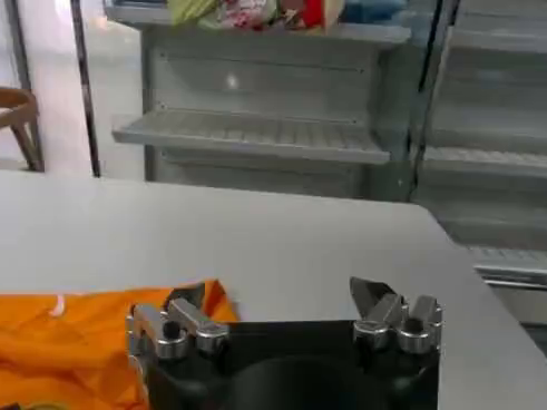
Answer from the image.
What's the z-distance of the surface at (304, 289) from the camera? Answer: Depth: 40.2 cm.
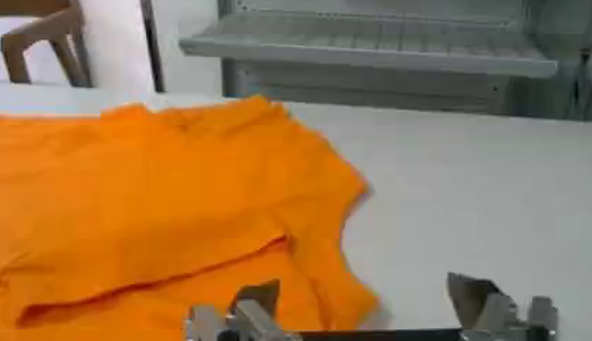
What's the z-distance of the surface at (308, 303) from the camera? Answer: Depth: 27.3 cm.
